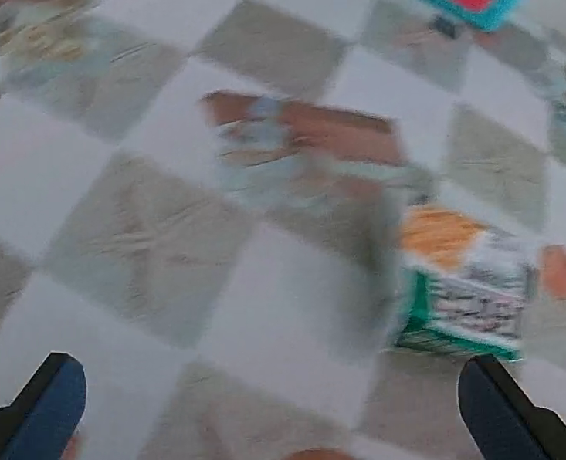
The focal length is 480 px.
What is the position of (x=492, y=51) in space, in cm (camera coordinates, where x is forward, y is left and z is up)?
(28.2, -14.2, 12.0)

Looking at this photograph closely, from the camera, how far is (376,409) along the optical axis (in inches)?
6.62

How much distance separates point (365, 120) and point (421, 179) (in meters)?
0.039

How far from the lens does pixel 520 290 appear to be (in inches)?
6.87

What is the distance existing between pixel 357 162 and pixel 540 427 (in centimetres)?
15.3

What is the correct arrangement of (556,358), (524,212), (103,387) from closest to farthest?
(103,387) → (556,358) → (524,212)

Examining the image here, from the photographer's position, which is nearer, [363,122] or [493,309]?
[493,309]

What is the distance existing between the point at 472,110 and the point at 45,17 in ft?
0.785

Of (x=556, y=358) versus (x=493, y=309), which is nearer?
(x=493, y=309)

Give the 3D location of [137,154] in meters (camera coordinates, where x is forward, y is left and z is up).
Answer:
(0.189, 0.060, 0.031)

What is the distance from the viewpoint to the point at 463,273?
0.170 m

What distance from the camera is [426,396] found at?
0.573 feet

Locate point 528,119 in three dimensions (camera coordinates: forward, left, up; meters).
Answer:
(0.260, -0.152, 0.068)

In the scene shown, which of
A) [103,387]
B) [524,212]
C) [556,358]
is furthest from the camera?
[524,212]

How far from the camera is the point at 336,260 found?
0.190 meters

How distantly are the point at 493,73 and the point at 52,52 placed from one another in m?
0.257

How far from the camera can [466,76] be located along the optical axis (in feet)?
0.857

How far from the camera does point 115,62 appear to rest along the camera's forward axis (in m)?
0.206

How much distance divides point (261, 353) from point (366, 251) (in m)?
0.061

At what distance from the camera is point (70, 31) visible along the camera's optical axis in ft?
0.685

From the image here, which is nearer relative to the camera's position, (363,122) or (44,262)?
(44,262)

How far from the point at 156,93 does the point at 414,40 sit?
15.9 cm

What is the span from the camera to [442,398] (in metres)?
0.176
